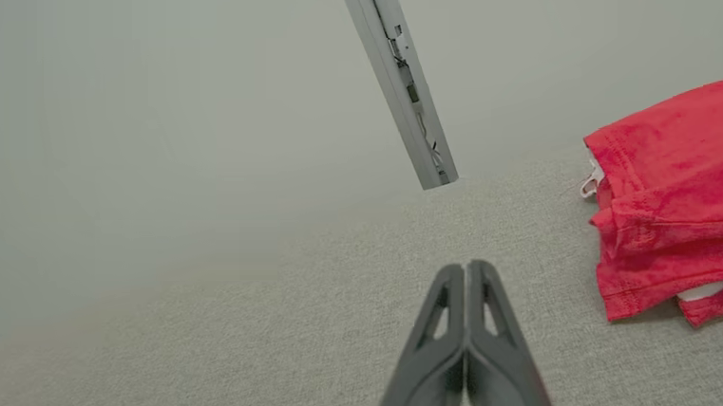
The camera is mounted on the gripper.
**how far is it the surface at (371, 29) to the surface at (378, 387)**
About 60.2cm apart.

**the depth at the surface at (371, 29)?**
73.9cm from the camera.

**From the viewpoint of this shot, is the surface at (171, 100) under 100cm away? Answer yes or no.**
Yes

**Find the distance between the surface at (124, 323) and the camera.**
The surface at (124, 323) sits about 49.4cm away.

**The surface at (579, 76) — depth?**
About 70.9cm from the camera.

